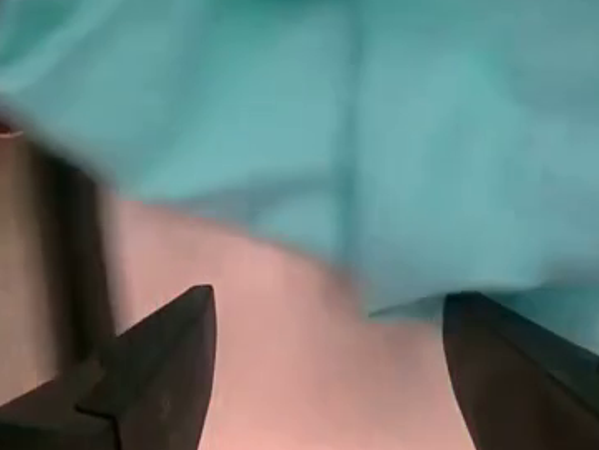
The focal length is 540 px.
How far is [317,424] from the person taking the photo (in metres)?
0.127

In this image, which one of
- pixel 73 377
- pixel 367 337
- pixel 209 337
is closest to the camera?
pixel 73 377

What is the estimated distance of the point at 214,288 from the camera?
0.423ft

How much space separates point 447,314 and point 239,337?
0.163 feet

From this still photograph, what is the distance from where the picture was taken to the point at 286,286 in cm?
12.9

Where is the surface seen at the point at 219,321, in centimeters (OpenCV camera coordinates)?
(-1.9, 2.3, 12.9)

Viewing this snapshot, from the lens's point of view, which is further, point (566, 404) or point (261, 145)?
point (261, 145)

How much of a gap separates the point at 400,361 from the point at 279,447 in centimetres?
3.5

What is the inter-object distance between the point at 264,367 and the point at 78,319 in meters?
0.046

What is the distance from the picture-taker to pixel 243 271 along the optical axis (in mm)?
129

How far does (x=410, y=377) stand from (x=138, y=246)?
72 millimetres

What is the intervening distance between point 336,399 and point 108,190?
0.074m

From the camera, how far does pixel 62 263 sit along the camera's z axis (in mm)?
128

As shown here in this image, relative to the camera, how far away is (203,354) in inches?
3.53

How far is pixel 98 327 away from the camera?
12.7cm

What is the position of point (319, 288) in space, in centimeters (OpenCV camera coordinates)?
(0.5, 1.5, 12.9)

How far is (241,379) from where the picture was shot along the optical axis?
5.03 inches

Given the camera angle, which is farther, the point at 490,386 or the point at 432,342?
the point at 432,342

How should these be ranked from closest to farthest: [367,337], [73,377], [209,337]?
[73,377] → [209,337] → [367,337]

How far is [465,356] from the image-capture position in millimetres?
96

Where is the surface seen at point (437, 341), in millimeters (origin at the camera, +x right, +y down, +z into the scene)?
(33, 28, 129)

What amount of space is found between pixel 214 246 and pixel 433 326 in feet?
0.183
